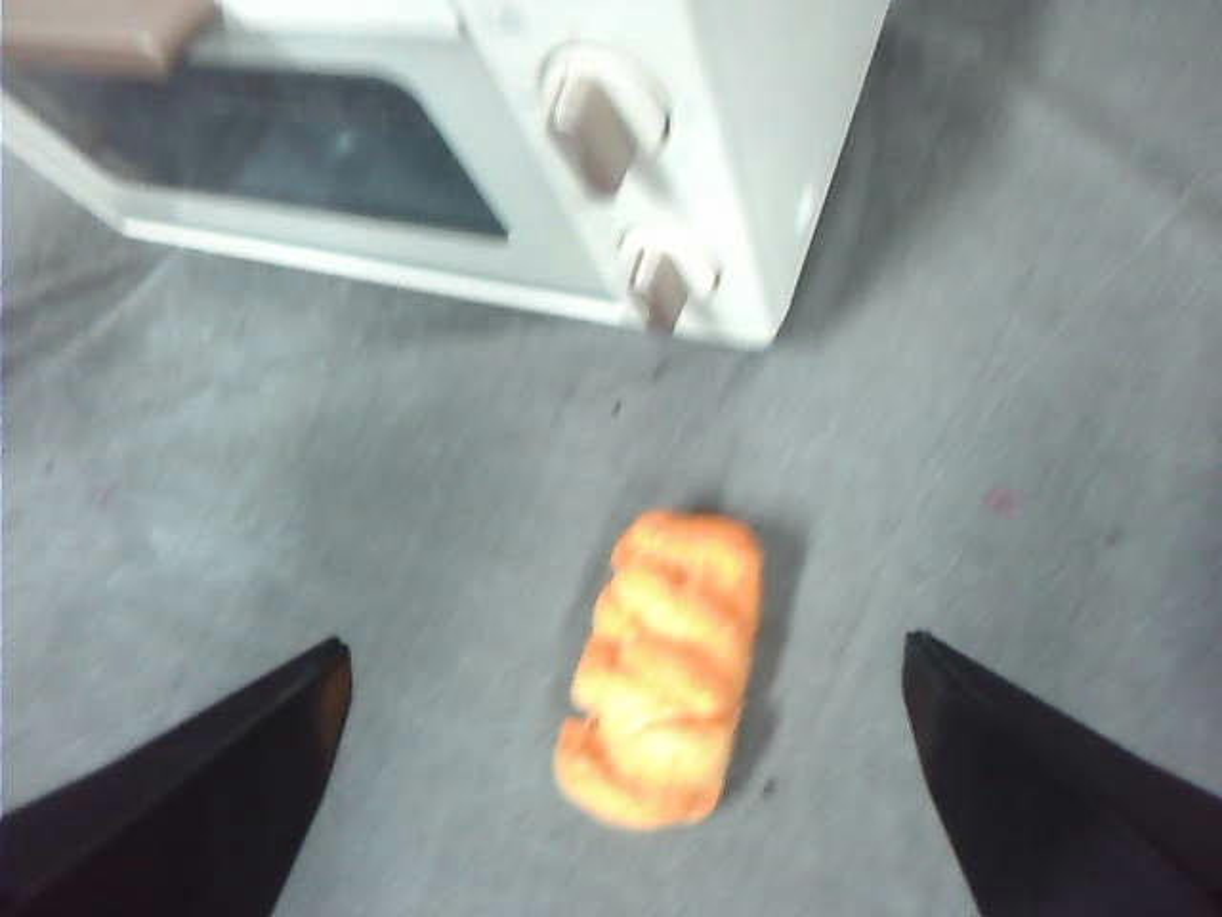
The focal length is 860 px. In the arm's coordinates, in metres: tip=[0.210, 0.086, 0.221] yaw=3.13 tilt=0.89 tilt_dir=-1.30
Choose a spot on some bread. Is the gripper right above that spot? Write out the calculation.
Bread: pixel (663, 669)
Going straight down, the gripper lands at: (812, 804)
Gap right in the picture ≈ -0.041 m
Gap up in the picture ≈ 0.040 m
Picture right, in the arm's axes = (cos(yaw), sin(yaw)) = (cos(3.13), sin(3.13)) = (-1.000, 0.012)
Picture up, in the arm's axes = (-sin(yaw), cos(yaw)) = (-0.012, -1.000)
Move = gap right · picture right + gap up · picture up = -0.041 · (-1.000, 0.012) + 0.040 · (-0.012, -1.000) = (0.041, -0.040) m
Target = tip + move = (0.210, 0.086) + (0.041, -0.040) = (0.251, 0.046) m
Distance to move = √(0.041² + (-0.040)²) = 0.057 m
Lined up (within 0.02 m)? 0.057 ≥ 0.02, so no
